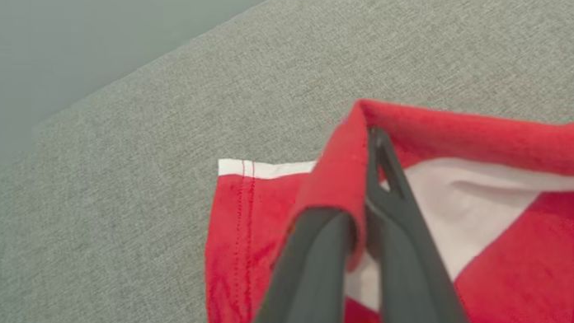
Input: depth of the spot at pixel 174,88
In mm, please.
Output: approximately 263 millimeters
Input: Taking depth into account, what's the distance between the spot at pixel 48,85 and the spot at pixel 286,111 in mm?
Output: approximately 537 millimeters
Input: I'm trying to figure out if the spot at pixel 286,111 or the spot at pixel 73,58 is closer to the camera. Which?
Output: the spot at pixel 286,111
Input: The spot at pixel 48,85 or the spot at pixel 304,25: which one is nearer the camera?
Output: the spot at pixel 304,25
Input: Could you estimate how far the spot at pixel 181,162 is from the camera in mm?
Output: approximately 232 millimeters
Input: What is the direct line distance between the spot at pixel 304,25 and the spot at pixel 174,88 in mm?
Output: approximately 92 millimeters
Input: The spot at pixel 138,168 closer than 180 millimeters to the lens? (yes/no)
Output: no
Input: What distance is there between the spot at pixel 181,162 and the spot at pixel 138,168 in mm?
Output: approximately 26 millimeters
